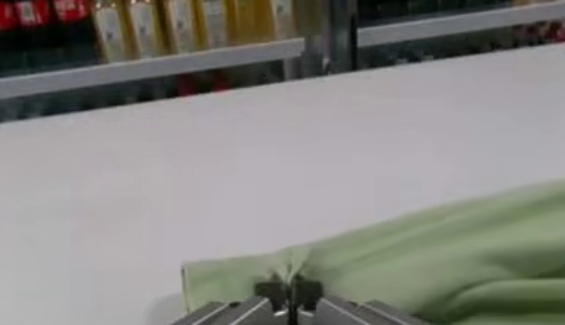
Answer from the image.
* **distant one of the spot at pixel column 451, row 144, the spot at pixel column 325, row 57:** the spot at pixel column 325, row 57
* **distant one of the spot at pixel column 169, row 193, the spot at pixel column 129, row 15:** the spot at pixel column 129, row 15
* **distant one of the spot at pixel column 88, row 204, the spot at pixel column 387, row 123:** the spot at pixel column 387, row 123
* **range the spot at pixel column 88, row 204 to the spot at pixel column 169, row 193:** 5.8 centimetres
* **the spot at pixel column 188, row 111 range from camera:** 49.5 centimetres
